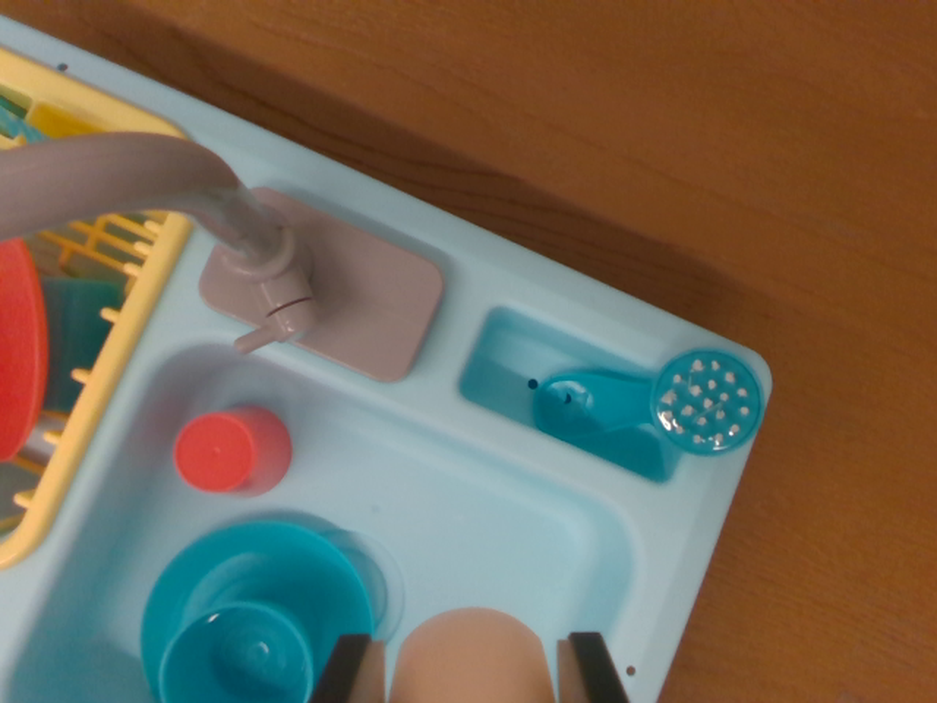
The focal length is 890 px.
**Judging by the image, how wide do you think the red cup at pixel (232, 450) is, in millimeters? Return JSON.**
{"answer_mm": 31}

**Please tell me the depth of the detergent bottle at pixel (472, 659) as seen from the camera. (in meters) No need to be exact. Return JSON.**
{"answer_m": 0.15}

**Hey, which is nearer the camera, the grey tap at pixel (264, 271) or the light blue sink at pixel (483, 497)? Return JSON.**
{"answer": "grey tap"}

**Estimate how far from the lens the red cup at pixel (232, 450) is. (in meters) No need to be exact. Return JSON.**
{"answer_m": 0.35}

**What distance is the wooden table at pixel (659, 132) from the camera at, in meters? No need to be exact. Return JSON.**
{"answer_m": 0.46}

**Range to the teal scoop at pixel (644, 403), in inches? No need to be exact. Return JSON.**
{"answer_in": 14}

